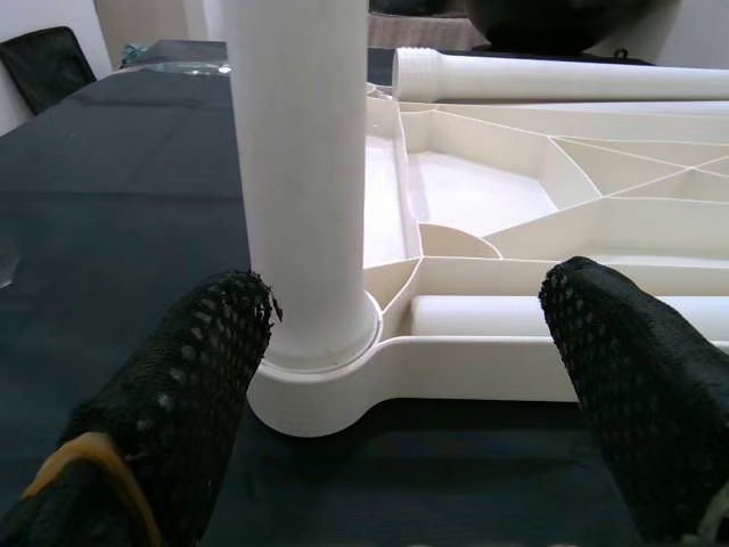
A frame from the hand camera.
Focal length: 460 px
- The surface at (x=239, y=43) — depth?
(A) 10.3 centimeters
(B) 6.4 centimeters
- A
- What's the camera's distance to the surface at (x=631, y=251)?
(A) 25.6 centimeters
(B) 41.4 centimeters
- A
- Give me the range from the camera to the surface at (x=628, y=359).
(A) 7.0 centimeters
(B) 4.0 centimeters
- A
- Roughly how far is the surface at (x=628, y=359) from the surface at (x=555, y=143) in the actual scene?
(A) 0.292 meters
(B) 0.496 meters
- A
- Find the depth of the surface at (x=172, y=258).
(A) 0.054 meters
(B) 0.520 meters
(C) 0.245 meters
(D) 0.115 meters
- C
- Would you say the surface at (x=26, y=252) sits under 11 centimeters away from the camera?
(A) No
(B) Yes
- A
